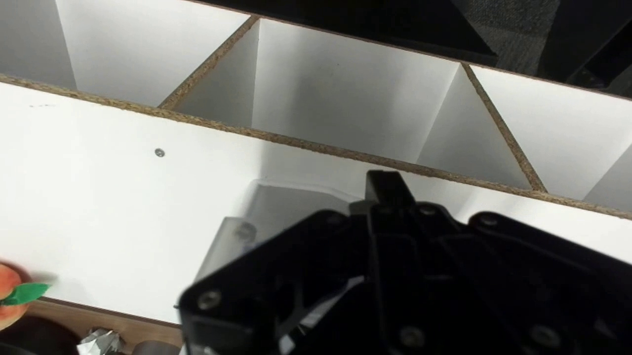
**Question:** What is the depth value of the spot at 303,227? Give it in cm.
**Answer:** 11.5

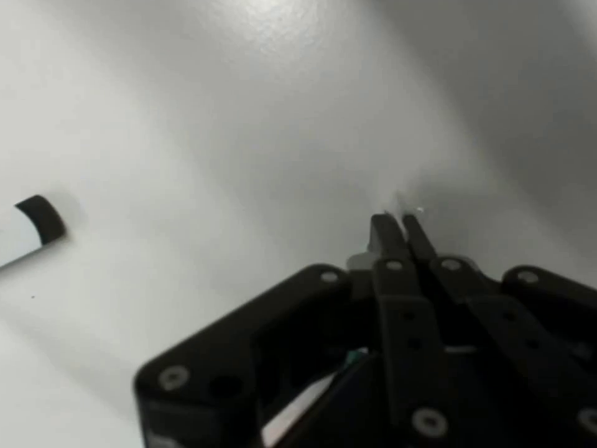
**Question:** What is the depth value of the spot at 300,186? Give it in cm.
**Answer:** 17.1

